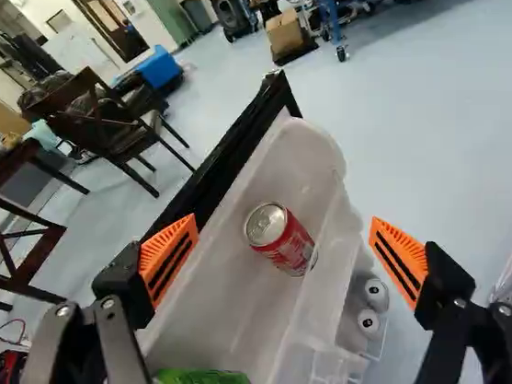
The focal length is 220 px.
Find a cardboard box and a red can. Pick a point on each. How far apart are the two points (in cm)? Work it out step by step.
Cardboard box: pixel (283, 29), depth ~ 243.6 cm
Red can: pixel (275, 234), depth ~ 22.2 cm
Difference in the image plane ~ 163.8 cm
Depth difference = 243.6 - 22.2 = 221.4 cm
Distance = sqrt(difference in the image plane**2 + depth difference**2) = sqrt(163.8**2 + 221.4**2) = 275.4 cm
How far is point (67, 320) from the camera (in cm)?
9.3
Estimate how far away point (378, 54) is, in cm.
185.5
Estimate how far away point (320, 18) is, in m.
2.63
